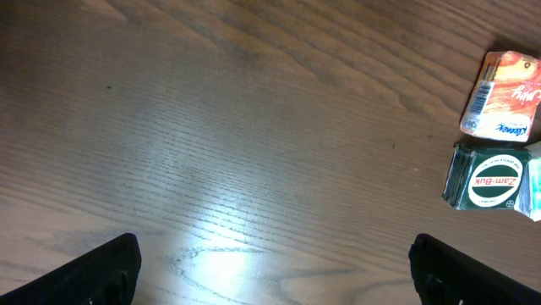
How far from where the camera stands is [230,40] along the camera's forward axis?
0.746 feet

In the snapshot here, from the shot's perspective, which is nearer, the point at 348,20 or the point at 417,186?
the point at 348,20

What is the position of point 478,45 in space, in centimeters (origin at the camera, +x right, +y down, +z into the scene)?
(18.7, -9.8, 24.7)

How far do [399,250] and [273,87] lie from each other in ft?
0.76

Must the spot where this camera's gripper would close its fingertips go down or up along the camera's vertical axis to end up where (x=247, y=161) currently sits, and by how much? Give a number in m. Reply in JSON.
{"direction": "up", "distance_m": 0.026}

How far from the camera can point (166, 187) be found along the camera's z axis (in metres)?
0.26

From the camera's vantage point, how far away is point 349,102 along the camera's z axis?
0.25 meters

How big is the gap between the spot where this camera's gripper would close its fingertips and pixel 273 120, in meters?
0.17

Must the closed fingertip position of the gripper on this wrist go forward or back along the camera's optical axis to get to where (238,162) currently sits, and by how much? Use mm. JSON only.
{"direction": "forward", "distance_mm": 165}

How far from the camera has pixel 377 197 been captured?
0.939ft

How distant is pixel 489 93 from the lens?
239mm

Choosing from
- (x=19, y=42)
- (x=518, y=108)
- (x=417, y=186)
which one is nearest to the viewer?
(x=19, y=42)

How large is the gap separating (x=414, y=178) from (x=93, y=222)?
0.33 metres

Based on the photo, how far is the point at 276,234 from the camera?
0.29 metres

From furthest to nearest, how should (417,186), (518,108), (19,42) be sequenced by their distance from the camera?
(417,186) → (518,108) → (19,42)

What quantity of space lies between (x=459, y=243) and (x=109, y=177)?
1.254 feet

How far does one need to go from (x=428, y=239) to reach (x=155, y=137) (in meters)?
0.23

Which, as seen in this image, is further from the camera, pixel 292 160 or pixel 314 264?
pixel 314 264

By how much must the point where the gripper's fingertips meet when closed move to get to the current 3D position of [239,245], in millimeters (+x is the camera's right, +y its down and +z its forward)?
(-34, 63, 193)

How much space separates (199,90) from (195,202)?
0.11m

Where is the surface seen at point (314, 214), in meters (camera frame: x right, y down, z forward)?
(0.044, 0.064, 0.285)

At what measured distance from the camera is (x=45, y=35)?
8.44 inches

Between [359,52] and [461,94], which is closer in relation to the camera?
[359,52]

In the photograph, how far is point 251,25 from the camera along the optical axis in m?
0.23

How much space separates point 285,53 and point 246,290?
0.25 metres

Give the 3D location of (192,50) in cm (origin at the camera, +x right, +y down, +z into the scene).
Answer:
(-6.7, -8.5, 22.7)

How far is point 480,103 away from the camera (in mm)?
245
